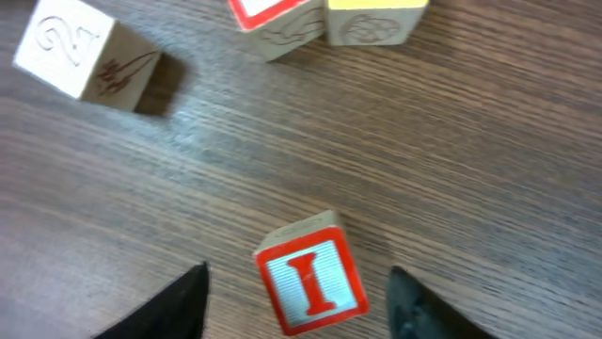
In the wrist image, what vertical offset does the red-edged cube seen at x=277, y=17 have from the end effector's pointing axis?
Up 7.5 centimetres.

How do I reposition the tool tip sideways and up or down so it's aimed at the yellow cube seen at x=376, y=17?
Right 2.5 centimetres, up 7.5 centimetres.

What's the lateral misalignment of the red-edged cube seen at x=277, y=17 relative to the jaws?
Left 0.6 centimetres.

Along the approach direction, how far must the gripper still advance to reach the yellow cube seen at x=376, y=17?
Approx. 3.5 centimetres.

Measured only along the gripper's pointing direction, how far away from the fingertips is the red-edged cube seen at x=277, y=17?
Approx. 3.3 centimetres.

